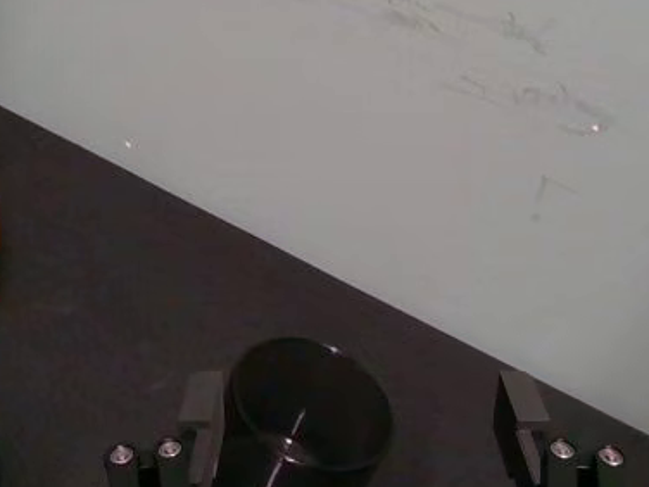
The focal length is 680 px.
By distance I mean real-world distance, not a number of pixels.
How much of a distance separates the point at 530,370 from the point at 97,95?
34.6cm

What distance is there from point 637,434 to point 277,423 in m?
0.245

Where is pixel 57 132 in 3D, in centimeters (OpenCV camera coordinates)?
(-19.3, -8.1, 48.9)

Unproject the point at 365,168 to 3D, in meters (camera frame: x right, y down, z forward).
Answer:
(0.026, -0.048, 0.427)

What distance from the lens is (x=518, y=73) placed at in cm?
37.5

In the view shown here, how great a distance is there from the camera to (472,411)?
0.387 metres

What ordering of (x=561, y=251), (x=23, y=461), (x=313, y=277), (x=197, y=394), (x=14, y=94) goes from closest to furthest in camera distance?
(x=197, y=394), (x=23, y=461), (x=561, y=251), (x=313, y=277), (x=14, y=94)

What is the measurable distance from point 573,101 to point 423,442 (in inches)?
7.97

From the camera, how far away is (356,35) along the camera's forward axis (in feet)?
1.293

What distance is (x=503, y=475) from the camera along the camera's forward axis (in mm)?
354

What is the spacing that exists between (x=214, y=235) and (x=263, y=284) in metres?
0.051

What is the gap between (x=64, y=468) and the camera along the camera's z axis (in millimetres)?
271

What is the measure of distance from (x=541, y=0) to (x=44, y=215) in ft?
1.003

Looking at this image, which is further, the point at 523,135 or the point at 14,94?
the point at 14,94

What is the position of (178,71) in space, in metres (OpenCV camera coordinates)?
(-0.096, -0.113, 0.440)

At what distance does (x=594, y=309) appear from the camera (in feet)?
1.372

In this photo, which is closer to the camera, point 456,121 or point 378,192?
point 456,121

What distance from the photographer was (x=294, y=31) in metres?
0.405

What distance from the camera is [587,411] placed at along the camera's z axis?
0.426m

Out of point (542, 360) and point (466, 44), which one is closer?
point (466, 44)

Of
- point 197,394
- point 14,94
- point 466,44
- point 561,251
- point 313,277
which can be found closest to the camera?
point 197,394

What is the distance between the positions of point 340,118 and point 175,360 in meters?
0.177

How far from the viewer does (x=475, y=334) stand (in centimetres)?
45.0
